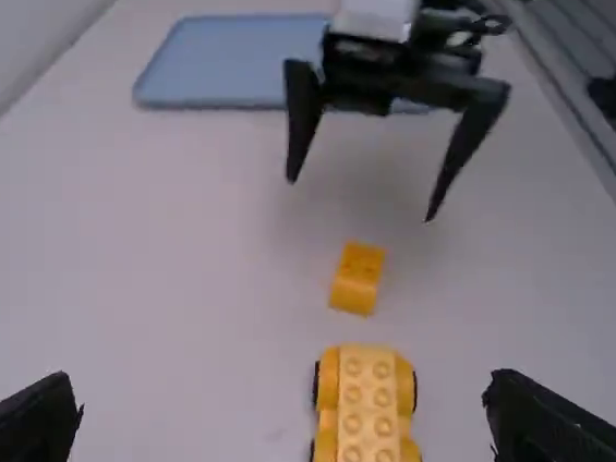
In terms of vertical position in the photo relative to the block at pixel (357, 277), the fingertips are further down.
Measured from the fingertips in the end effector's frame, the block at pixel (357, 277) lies 5 cm right, 9 cm down and 20 cm forward.
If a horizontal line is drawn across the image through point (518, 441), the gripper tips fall above it.
